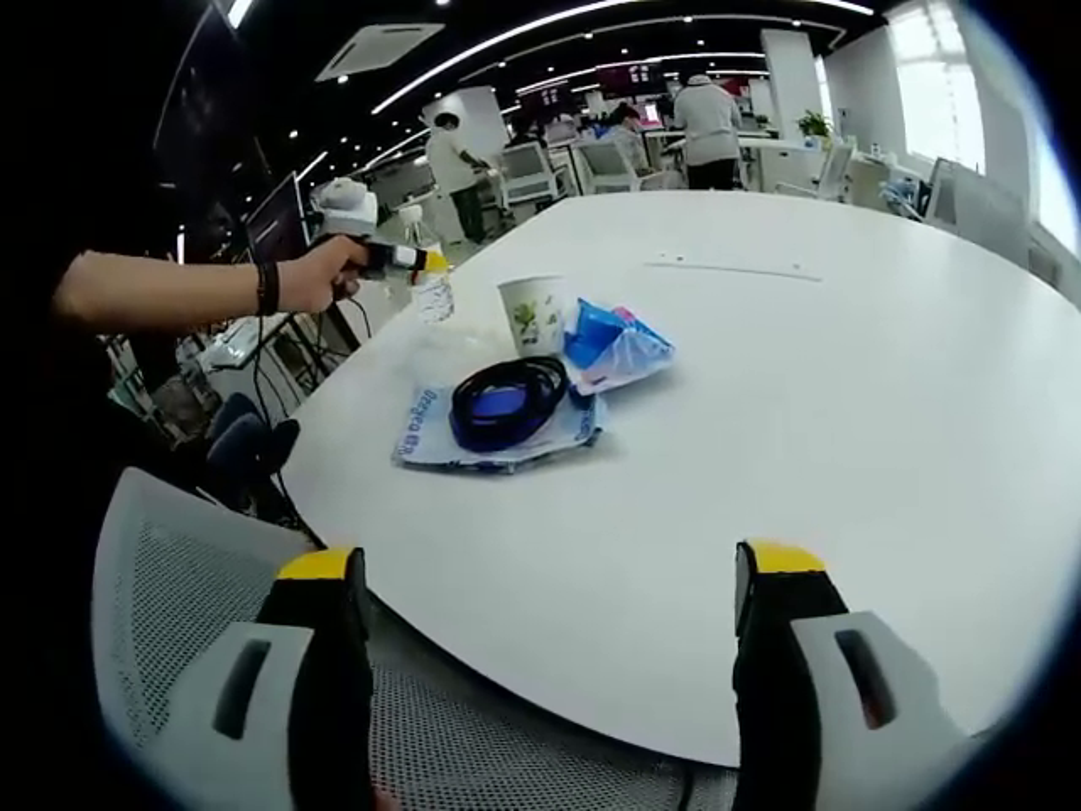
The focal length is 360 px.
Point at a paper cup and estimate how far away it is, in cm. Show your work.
Position in the image: (531, 303)
Edges: (530, 279), (533, 355)
Size in the image = √((533 - 530)² + (355 - 279)²) = 76 px
Actual size ≈ 7.7 cm
Depth = focal length × actual size / size in the image = 360 × 7.7 / 76 = 36.5 cm
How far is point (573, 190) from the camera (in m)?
2.806
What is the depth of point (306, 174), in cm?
396.7
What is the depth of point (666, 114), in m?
2.181
